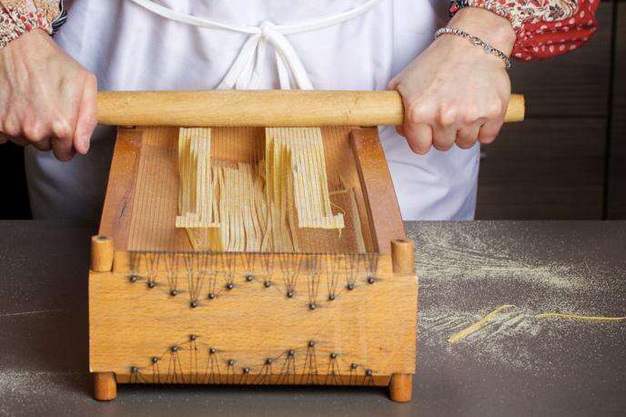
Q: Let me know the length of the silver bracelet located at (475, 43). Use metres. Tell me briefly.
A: About 0.063 m, I think.
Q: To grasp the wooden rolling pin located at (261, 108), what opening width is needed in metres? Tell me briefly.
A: 0.025 m or so.
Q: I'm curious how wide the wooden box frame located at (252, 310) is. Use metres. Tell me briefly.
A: It's about 0.207 m across.
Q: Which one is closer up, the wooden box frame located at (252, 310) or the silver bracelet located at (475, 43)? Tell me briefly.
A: The nearer one is the wooden box frame.
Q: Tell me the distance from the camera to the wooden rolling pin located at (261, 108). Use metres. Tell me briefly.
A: Depth: 1.054 m.
